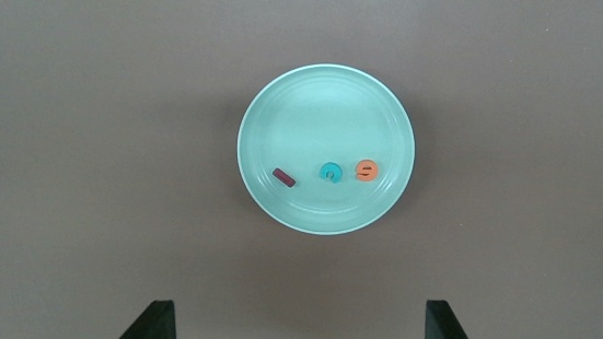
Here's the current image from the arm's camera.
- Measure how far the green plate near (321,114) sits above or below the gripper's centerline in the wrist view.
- From the hand camera's perspective, the green plate near (321,114) is offset from the gripper centerline by 74 millimetres up.
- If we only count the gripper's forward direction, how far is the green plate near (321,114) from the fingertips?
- Along the gripper's pointing direction, the green plate near (321,114) lies ahead of the fingertips by 326 millimetres.
